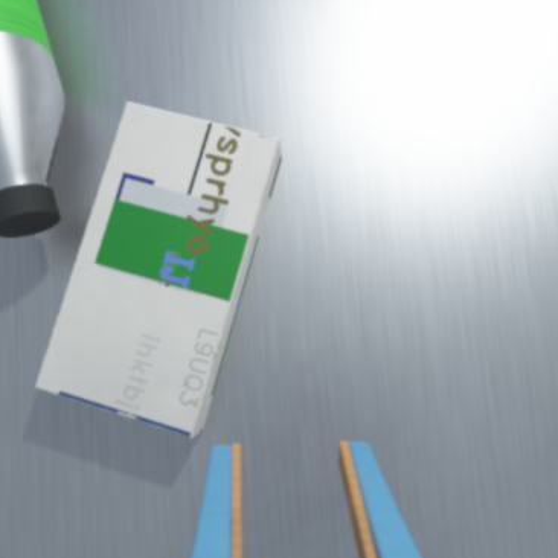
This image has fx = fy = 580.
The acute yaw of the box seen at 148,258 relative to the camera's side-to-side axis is 74 deg.
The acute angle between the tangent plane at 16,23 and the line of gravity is 34 deg.
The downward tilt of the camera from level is 82 deg.
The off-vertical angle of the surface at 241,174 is 90 deg.
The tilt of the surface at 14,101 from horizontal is 47 deg.
